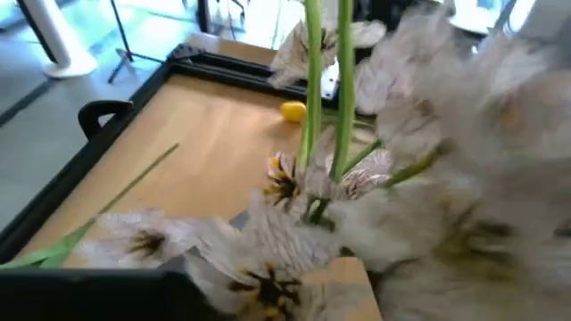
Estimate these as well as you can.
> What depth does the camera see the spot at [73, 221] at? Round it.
36 cm
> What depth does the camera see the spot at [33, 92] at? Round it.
174 cm
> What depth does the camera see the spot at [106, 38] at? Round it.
221 cm
